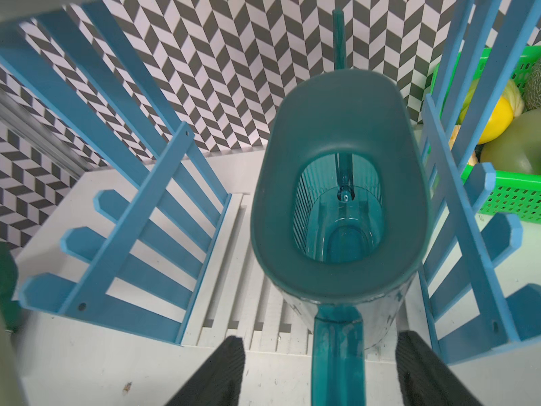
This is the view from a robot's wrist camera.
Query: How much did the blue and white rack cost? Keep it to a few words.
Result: Can't tell from the photo.
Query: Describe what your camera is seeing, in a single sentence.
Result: A teal and clear plastic container with a teal handle stands between the two sides of a blue and white rack on a white surface, with a green basket of produce to the right and a black, grey and white geometric pattern on the wall behind.
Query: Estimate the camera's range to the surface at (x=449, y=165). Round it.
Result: about 6 inches
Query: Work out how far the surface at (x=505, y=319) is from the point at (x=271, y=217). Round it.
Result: about 5 inches
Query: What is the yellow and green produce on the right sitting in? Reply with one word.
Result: Basket
